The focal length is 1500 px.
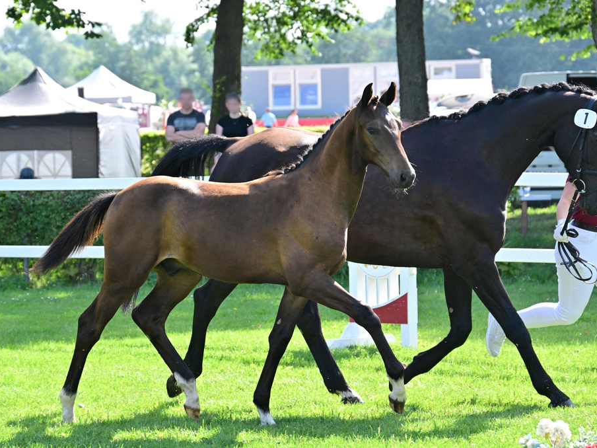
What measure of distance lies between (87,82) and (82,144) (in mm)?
35646

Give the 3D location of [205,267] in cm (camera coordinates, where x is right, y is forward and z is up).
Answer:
(-58, 930, -27)

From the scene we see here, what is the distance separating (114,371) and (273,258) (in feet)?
12.1

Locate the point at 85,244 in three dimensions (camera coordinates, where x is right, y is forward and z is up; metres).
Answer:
(-1.42, 10.06, -0.13)

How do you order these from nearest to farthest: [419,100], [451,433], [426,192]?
1. [451,433]
2. [426,192]
3. [419,100]

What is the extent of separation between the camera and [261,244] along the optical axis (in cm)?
908

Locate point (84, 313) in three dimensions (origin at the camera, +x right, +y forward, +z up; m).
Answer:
(-1.39, 9.74, -0.58)

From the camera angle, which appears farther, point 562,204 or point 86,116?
point 86,116

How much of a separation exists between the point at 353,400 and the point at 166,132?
12260 millimetres

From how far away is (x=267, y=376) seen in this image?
9.69 meters

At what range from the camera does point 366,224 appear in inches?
424

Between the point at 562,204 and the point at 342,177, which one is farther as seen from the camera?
the point at 562,204

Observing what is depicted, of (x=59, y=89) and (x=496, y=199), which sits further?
(x=59, y=89)

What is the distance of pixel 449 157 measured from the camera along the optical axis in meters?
10.6

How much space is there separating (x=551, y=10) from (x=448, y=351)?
2175 centimetres

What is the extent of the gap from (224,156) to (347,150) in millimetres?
3457

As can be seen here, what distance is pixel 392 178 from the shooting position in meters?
8.22

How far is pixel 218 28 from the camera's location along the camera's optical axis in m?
27.8

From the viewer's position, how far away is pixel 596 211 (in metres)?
9.87

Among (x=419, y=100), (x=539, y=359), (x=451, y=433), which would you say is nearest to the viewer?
(x=451, y=433)

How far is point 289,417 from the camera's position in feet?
32.0

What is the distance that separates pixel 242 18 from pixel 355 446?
20768 mm

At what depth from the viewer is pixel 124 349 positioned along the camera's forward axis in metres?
13.9
